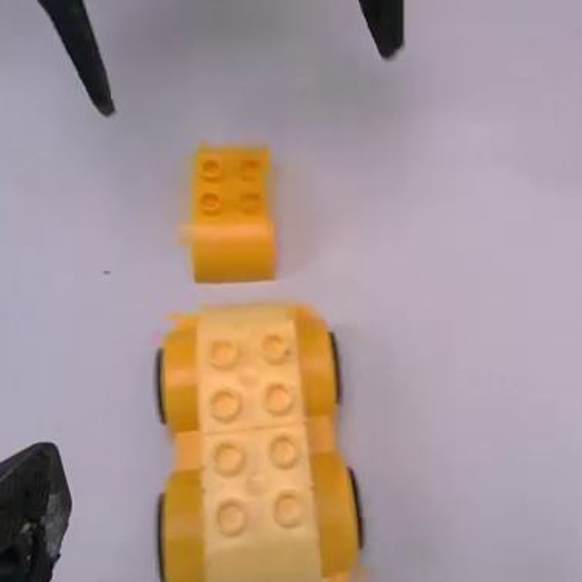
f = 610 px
1. As the wrist camera sees it, which direction, right or left, brings the gripper toward contact with the black wheel seen at (160, 404)?
Left.
2. When a scanner sweeps this picture from top to bottom, does it reach the block seen at (228, 231) later than the black wheel seen at (160, 404)?
No.
